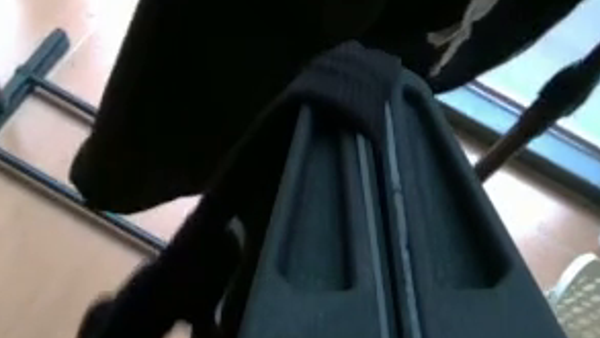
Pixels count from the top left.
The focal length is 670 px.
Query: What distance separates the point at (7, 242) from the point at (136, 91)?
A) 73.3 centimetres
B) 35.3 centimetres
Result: A)
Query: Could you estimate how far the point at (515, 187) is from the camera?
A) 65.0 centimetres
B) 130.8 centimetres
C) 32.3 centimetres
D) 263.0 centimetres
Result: B)
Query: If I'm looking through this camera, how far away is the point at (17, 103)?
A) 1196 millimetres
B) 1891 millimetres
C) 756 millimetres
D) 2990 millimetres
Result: A)
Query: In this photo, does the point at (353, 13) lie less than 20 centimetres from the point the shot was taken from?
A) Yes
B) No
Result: B)
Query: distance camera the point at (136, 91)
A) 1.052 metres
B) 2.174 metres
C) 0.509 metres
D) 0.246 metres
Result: C)
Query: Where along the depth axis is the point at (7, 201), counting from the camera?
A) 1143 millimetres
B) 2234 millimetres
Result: A)
